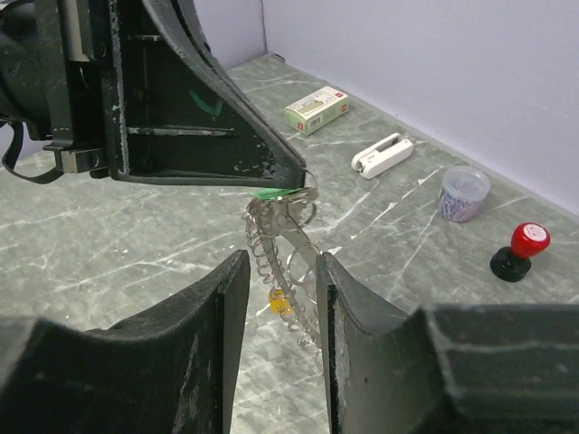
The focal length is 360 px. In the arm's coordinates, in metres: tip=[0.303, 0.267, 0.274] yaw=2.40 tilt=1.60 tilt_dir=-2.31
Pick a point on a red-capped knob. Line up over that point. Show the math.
Red-capped knob: pixel (531, 239)
Spot straight below the gripper: (301, 408)
Gap right in the picture ≈ 0.254 m
Gap up in the picture ≈ 0.149 m
Picture right, in the arm's axes = (cos(yaw), sin(yaw)) = (cos(2.40), sin(2.40)) = (-0.737, 0.675)
Picture up, in the arm's axes = (-sin(yaw), cos(yaw)) = (-0.675, -0.737)
Move = gap right × picture right + gap up × picture up = 0.254 × (-0.737, 0.675) + 0.149 × (-0.675, -0.737) = (-0.288, 0.062) m
Goal = tip + move = (0.303, 0.267) + (-0.288, 0.062) = (0.015, 0.329) m
Length of the move = √((-0.288)² + 0.062²) = 0.295 m
Lined up before moving (within 0.02 m)? 0.295 ≥ 0.02, so no
